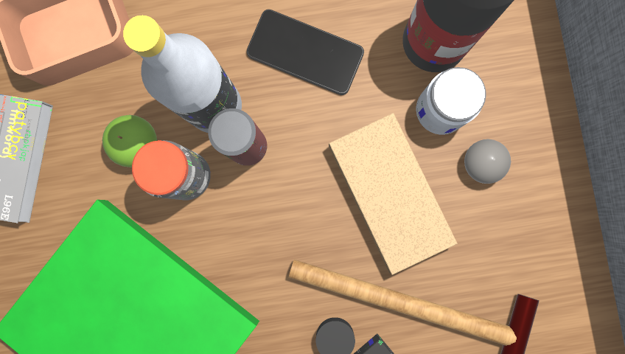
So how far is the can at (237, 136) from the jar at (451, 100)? around 248 mm
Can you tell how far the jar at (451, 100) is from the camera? around 648 mm
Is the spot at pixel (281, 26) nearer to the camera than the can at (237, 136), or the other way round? the can at (237, 136)
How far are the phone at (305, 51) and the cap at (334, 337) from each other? around 374 mm
